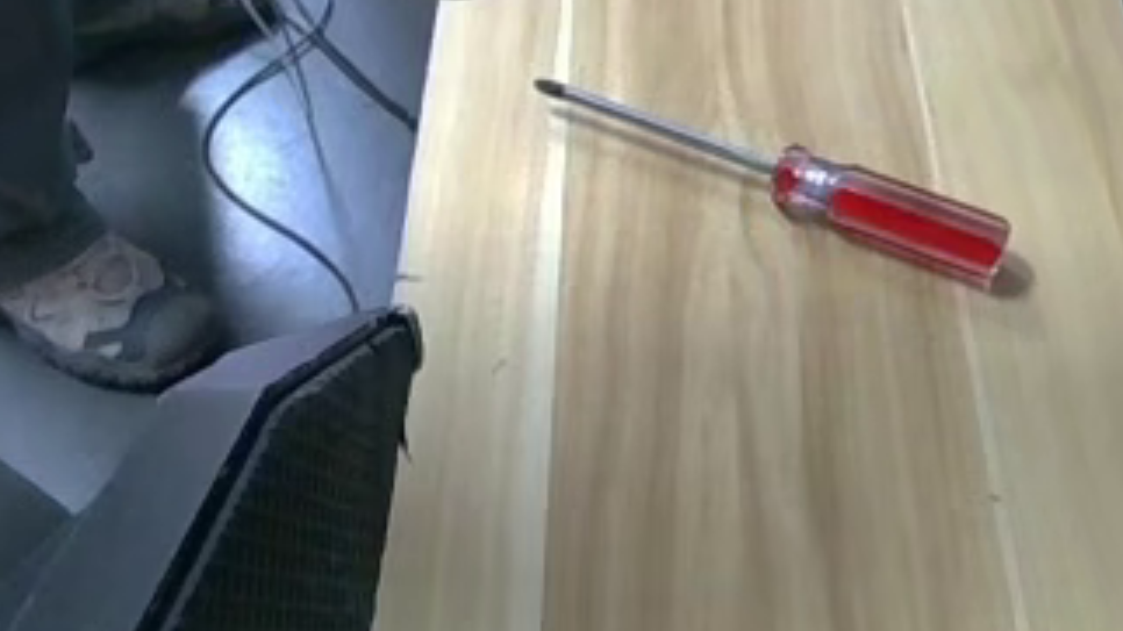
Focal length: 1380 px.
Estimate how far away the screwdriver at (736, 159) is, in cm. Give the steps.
Real span ≈ 18.3 cm
Endpoints: (533, 86), (1002, 256)
Span in the image = √((1002 - 533)² + (256 - 86)²) = 499 px
Distance = focal length · real span / span in the image = 1380 · 18.3 / 499 = 50.6 cm
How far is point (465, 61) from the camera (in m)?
0.530
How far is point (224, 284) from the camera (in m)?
1.252
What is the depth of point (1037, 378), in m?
0.454
